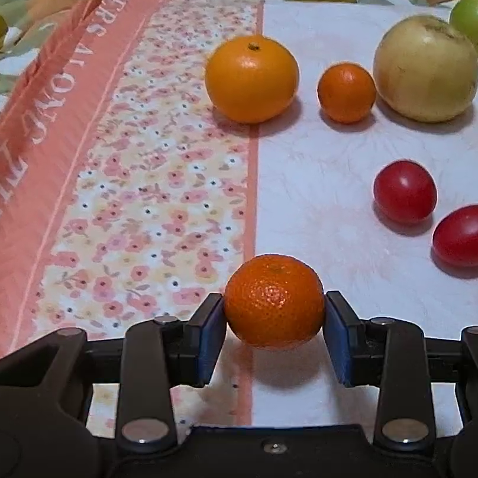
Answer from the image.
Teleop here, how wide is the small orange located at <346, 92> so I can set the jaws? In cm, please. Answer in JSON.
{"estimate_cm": 3.6}

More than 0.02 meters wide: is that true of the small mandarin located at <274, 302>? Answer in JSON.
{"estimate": true}

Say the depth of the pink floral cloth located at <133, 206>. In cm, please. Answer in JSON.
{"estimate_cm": 23.3}

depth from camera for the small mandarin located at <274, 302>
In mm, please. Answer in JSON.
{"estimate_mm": 133}

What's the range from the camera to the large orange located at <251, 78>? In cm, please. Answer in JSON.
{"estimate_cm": 24.9}

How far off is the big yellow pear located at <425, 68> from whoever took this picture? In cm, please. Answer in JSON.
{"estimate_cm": 24.3}

